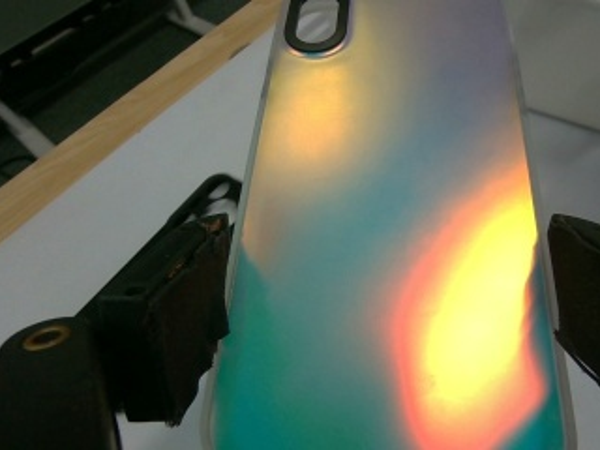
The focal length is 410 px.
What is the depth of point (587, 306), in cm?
7.5
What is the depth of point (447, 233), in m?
0.085
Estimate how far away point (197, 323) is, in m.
0.075
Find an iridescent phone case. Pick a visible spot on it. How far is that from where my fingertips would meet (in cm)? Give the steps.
Where the fingertips would meet: at (385, 248), depth ≈ 11.2 cm
Iridescent phone case: at (389, 351), depth ≈ 7.7 cm
Forward = object depth − fingertip depth = 7.7 − 11.2 = -3.5 cm
Right of the fingertips ≈ -0.3 cm
Down from the fingertips ≈ 1.8 cm
Distance = √(forward² + right² + down²) = √((-3.5)² + (-0.3)² + 1.8²) = 3.9 cm
